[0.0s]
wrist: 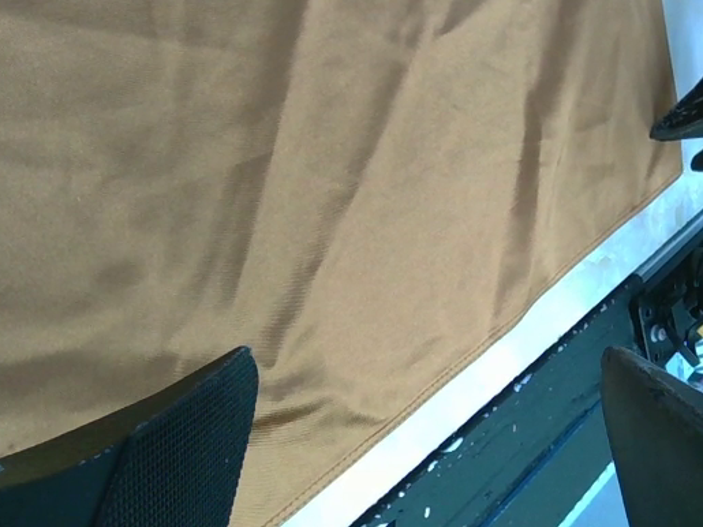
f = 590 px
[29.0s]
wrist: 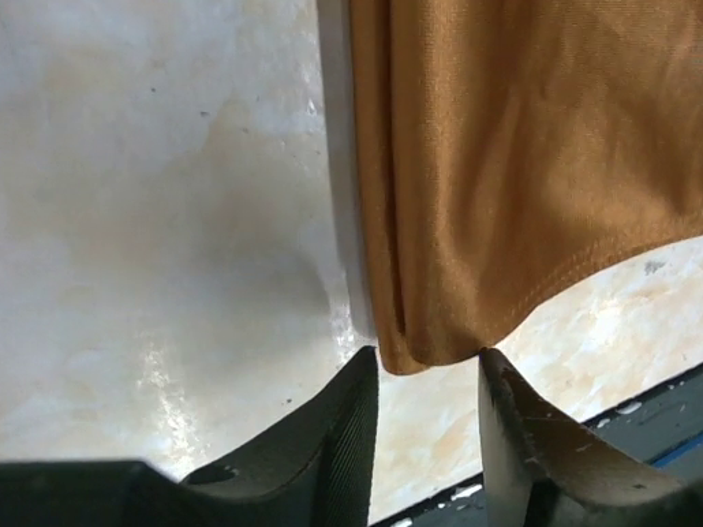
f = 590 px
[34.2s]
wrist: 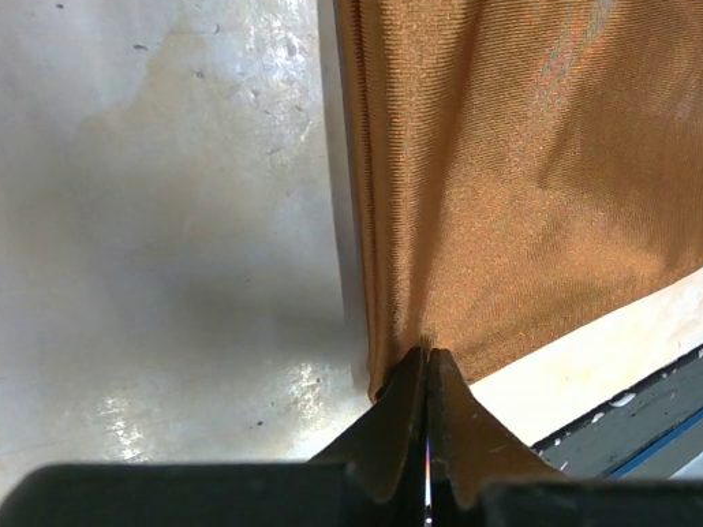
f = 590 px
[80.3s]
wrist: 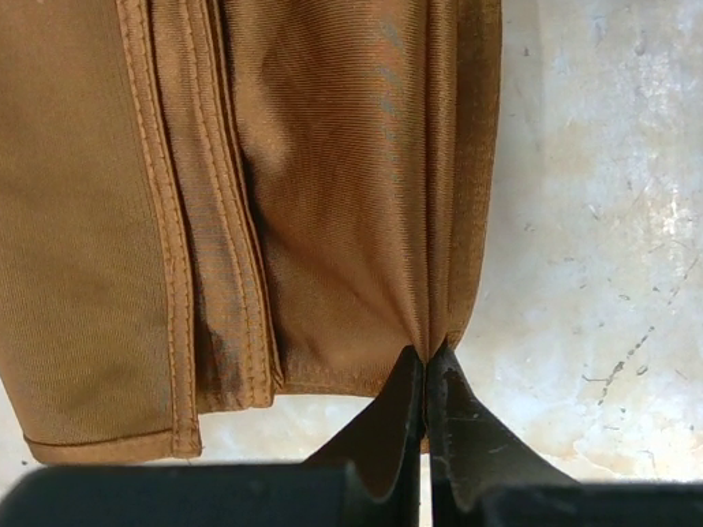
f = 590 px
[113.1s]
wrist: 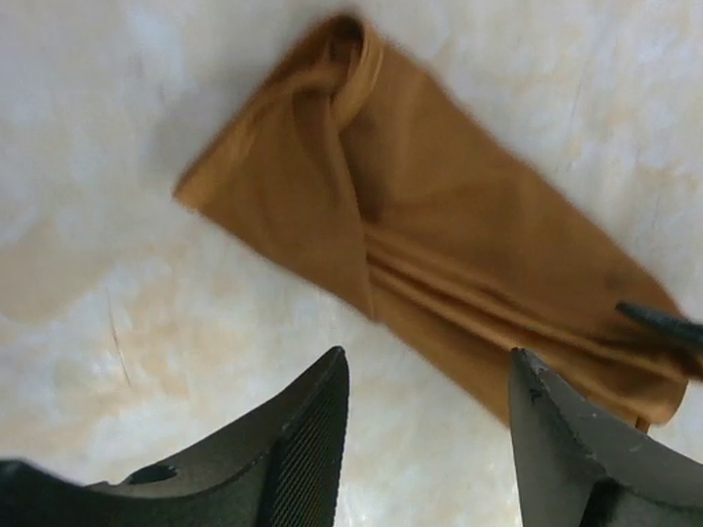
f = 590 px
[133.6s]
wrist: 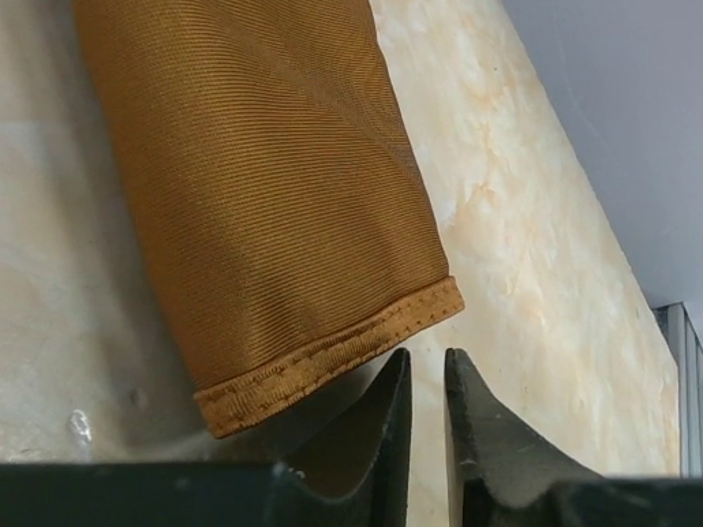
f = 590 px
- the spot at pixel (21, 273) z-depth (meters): 0.098
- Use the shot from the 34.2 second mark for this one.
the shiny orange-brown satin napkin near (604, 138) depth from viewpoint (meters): 0.142
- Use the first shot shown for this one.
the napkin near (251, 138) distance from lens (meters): 0.250
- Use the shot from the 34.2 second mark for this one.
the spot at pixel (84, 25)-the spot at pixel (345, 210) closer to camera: spot at pixel (84, 25)
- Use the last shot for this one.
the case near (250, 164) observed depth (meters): 0.107
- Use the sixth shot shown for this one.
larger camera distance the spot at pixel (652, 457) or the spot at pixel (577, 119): spot at pixel (577, 119)
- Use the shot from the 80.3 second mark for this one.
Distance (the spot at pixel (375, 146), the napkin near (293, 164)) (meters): 0.030
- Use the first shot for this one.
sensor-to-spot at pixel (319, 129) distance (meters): 0.266
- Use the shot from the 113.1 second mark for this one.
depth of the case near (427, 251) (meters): 0.232
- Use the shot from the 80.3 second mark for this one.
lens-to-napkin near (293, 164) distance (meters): 0.169
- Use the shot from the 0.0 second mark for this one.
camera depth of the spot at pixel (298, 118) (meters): 0.260
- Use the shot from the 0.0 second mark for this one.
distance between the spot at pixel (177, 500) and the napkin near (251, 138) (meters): 0.171
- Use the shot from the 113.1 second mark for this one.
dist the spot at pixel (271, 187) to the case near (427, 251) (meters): 0.067
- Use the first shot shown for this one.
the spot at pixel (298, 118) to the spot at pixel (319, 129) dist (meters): 0.011
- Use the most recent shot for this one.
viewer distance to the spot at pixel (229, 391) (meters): 0.097
